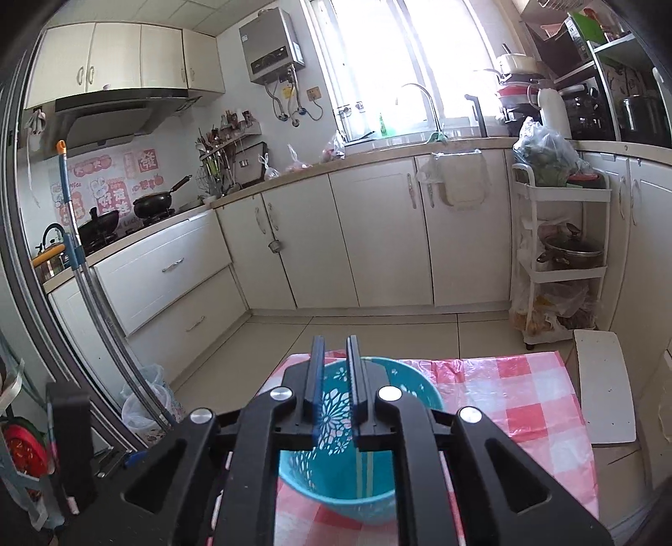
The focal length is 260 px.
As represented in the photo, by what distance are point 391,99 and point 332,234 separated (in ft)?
3.237

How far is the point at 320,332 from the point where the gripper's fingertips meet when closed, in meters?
1.209

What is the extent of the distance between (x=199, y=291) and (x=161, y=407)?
80.6cm

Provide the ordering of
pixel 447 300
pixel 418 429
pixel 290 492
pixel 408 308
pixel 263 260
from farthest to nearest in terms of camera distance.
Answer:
1. pixel 263 260
2. pixel 408 308
3. pixel 447 300
4. pixel 290 492
5. pixel 418 429

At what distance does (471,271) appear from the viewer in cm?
100.2

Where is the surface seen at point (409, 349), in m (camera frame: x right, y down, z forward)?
(0.312, 0.288, 1.044)

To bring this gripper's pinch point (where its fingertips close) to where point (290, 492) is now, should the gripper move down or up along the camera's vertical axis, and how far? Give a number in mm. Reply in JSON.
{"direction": "down", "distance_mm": 220}

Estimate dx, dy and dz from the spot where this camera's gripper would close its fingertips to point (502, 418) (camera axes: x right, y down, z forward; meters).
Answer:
(0.216, 0.142, 0.120)

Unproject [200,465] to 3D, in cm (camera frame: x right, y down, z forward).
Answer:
(-3.3, 4.5, 4.5)

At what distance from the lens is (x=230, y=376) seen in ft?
3.676

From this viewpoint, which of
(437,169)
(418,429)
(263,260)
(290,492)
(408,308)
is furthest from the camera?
(263,260)

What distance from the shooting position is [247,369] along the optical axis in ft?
3.779

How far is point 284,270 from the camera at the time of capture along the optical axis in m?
1.348

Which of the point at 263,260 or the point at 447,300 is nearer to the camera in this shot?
the point at 447,300

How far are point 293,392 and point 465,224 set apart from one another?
1.031 meters

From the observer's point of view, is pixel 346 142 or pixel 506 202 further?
pixel 346 142

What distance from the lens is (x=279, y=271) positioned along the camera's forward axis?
4.466 feet

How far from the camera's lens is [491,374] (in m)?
0.320

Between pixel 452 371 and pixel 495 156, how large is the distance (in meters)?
0.848

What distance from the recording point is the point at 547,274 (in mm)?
652

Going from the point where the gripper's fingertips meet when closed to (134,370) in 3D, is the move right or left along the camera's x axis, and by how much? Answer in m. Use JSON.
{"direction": "left", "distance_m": 0.496}

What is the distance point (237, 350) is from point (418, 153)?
1.301 metres

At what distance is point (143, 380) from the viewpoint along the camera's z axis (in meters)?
0.483

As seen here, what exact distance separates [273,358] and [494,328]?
104.4 cm

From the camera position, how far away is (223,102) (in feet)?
4.887

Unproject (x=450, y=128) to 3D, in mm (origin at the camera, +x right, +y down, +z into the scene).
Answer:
(675, -897, 1216)
